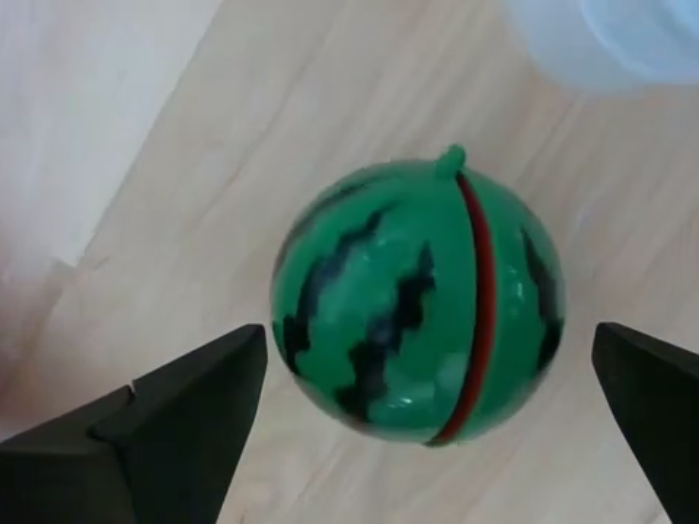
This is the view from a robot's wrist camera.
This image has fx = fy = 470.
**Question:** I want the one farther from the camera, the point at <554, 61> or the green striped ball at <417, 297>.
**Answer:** The point at <554, 61>.

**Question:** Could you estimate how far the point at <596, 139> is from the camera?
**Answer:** 0.125 meters.

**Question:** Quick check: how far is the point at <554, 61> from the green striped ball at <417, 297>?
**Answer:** 0.083 meters.

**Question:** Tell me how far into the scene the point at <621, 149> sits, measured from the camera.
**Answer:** 0.124 meters.

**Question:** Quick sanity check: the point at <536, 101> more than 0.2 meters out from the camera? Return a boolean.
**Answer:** False

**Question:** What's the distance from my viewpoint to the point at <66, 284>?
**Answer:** 0.145 meters.

